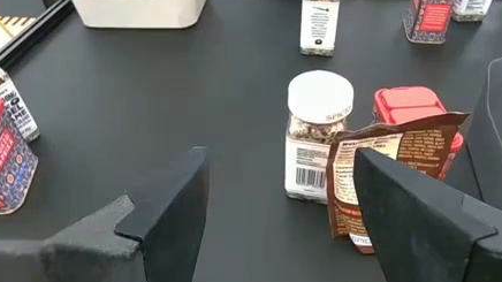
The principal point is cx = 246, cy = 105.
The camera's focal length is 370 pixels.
**Find the displacement vector from the gripper fingertips to the white-lidded jar, in cm, with components along the camera axes, x right, y up, z backward.**
(4.0, -0.1, -15.0)

**If the camera's axes are x right, y up, z backward, what are the coordinates of the brown packet relative to the camera, in cm?**
(10.5, -2.7, -23.3)

